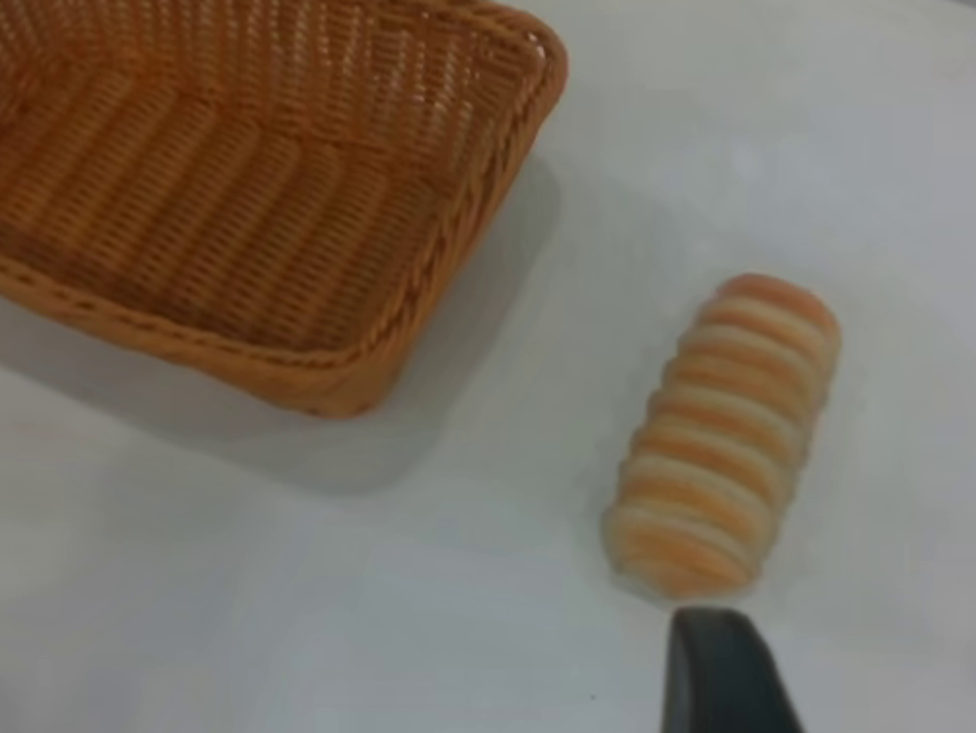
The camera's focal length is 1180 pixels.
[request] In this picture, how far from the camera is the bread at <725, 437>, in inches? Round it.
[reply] around 18 inches
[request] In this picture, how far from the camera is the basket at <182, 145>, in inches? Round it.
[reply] around 23 inches
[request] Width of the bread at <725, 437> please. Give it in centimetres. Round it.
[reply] around 6 centimetres
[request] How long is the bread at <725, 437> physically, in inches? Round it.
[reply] around 6 inches
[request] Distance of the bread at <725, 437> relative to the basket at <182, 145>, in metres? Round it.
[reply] around 0.30 metres
